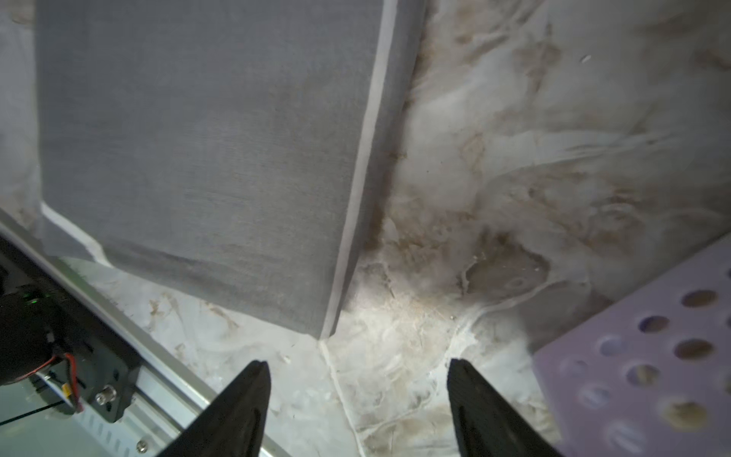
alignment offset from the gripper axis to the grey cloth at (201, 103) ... 7.3 cm left and 8.3 cm up
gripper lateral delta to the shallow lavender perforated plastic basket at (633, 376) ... 9.2 cm right
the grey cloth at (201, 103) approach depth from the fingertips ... 6.3 cm
